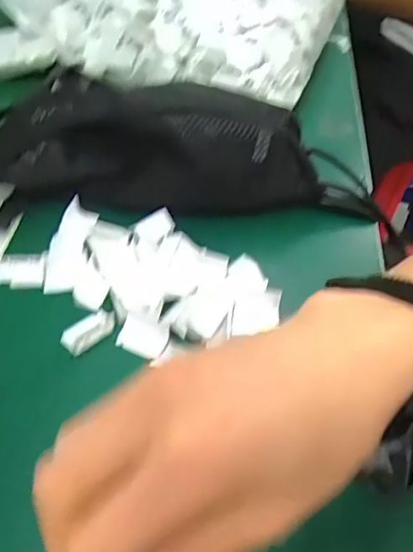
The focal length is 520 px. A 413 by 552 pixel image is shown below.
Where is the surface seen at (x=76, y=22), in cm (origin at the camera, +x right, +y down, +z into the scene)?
(-14.3, -27.8, 58.6)

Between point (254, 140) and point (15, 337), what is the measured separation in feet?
0.748

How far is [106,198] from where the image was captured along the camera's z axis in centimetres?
43.1

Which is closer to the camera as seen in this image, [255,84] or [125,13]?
[255,84]

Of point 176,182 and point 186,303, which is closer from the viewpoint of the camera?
point 186,303

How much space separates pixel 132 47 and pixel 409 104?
529 mm

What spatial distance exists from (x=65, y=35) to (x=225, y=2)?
0.174 m

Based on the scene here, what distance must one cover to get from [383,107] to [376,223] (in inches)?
20.02

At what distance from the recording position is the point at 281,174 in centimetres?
42.1

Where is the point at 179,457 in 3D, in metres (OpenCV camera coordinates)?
(-0.008, 0.057, 0.160)

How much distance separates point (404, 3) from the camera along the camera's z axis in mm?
707

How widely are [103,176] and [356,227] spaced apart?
217mm

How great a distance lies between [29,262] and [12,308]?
0.038 metres

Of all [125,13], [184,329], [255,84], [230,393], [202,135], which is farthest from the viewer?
[125,13]

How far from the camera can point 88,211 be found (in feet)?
1.427

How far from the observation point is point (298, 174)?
0.424 meters

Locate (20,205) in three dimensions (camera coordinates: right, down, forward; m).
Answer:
(-0.153, -0.058, 0.435)

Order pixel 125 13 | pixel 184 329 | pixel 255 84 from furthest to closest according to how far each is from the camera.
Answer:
pixel 125 13 > pixel 255 84 > pixel 184 329

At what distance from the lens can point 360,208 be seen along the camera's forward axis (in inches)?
17.70

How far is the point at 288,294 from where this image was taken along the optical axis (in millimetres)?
470

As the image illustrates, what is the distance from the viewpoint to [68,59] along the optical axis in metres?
0.568

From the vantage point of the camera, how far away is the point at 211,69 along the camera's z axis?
1.648ft

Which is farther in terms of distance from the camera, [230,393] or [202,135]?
[202,135]
